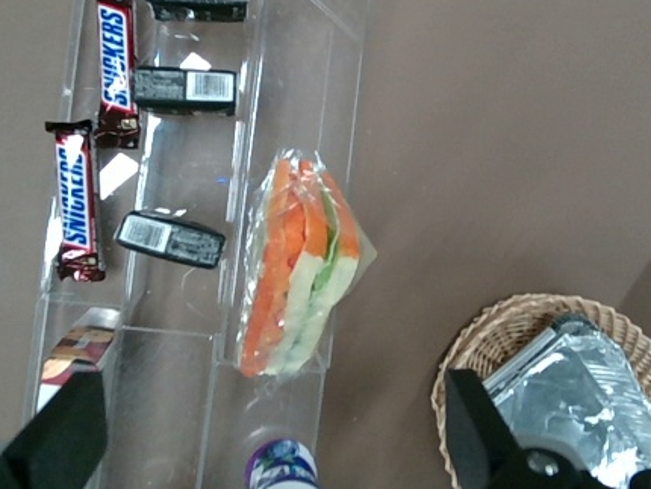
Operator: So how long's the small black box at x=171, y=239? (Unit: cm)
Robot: 7.2 centimeters
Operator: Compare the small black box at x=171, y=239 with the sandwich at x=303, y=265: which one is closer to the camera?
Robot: The sandwich
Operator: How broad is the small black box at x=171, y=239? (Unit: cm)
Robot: 2.8 centimeters
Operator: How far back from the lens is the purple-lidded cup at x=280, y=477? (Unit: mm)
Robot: 352 millimeters
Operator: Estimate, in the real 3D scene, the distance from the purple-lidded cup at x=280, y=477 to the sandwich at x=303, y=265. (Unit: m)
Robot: 0.142 meters
